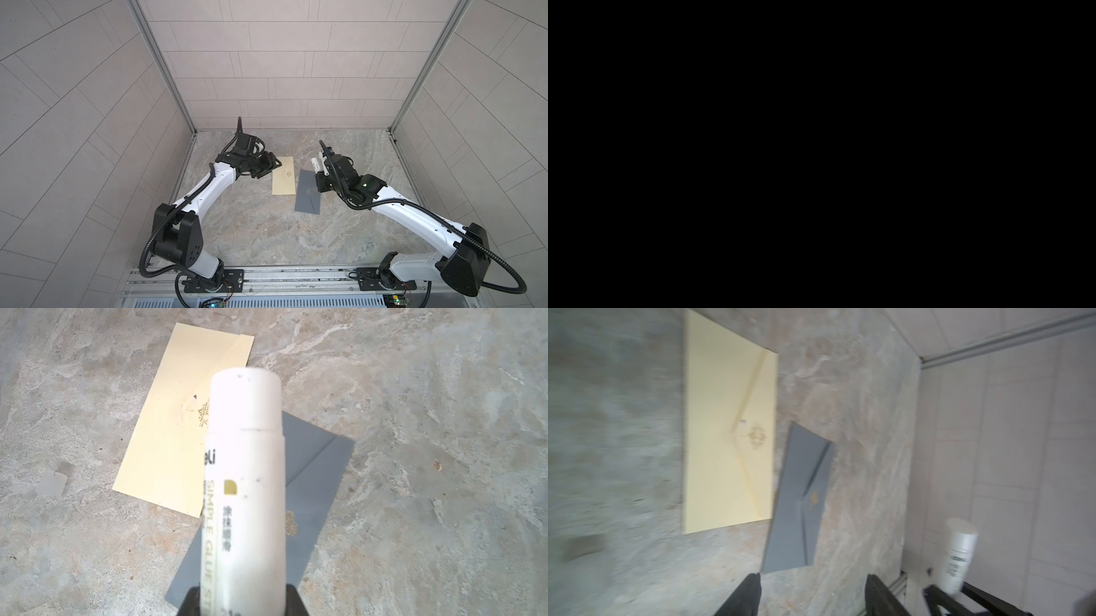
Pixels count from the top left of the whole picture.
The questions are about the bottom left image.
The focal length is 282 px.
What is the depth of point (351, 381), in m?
0.326
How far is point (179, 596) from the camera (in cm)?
28.0
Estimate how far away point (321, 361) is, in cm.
33.9
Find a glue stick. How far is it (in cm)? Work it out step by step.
Pixel: (245, 501)
Edges: (203, 520), (285, 521)
Size in the image = sqrt((285 - 203)**2 + (521 - 520)**2) = 82 px
True size ~ 2.3 cm
Distance from the camera = focal length * true size / size in the image = 282 * 2.3 / 82 = 7.9 cm
